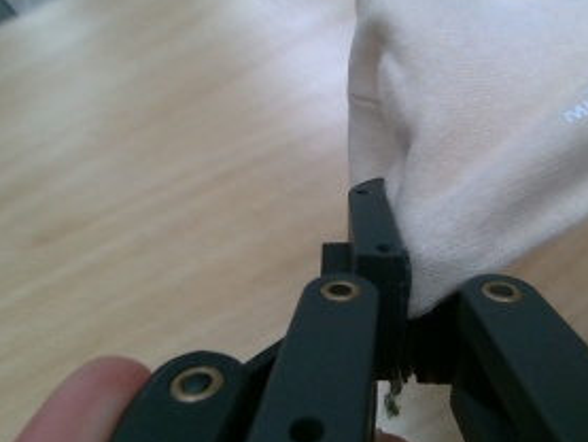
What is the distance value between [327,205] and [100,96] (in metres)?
0.158

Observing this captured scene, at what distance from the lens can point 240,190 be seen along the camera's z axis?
181mm

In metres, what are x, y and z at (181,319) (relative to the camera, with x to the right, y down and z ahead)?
(-0.036, 0.032, 0.155)

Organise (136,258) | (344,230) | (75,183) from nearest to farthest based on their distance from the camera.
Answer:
(344,230)
(136,258)
(75,183)

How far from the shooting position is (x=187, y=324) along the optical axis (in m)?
0.154

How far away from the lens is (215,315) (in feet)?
0.498

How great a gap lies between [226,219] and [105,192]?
0.065m

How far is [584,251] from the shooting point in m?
0.123

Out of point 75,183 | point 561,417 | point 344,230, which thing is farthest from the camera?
point 75,183

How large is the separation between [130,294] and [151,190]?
0.048 meters

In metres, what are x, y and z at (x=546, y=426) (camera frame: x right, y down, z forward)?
(0.026, 0.021, 0.045)

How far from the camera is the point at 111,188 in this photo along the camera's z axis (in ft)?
0.677

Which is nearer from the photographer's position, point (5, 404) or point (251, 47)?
point (5, 404)

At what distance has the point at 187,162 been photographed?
0.201m

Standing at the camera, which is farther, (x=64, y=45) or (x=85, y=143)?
(x=64, y=45)

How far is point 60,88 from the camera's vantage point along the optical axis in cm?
27.3

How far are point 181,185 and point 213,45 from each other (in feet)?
0.321

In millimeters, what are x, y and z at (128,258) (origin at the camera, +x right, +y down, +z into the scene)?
(-61, 14, 179)

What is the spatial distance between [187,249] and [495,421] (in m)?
0.127

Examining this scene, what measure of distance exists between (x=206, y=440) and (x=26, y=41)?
13.96 inches

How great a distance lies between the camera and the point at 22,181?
23.0 cm

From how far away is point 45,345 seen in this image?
0.167m
